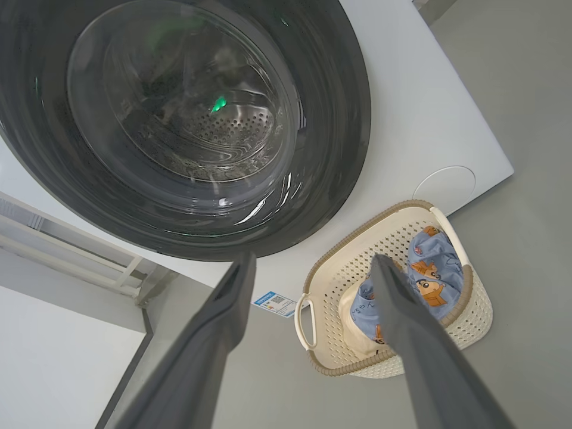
Input: Is the distance from the camera to pixel 431,281 smaller than the distance from the camera to pixel 56,350? Return a boolean.
Output: True
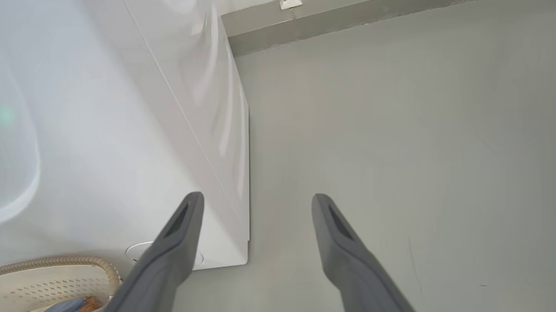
Input: Is the distance from the camera to pixel 160,298 smaller than the distance from the camera to pixel 473,82? Return a boolean.
Output: True
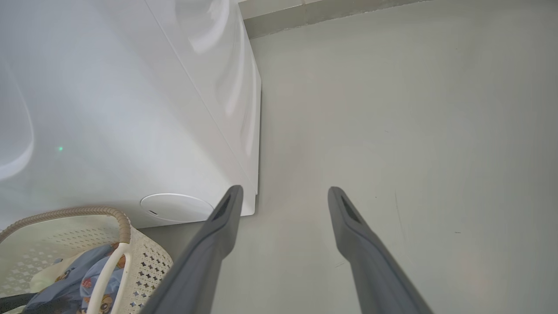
Input: Is the distance from the camera to pixel 57,293 smaller than the distance from the camera to pixel 47,228? Return a boolean.
Output: True
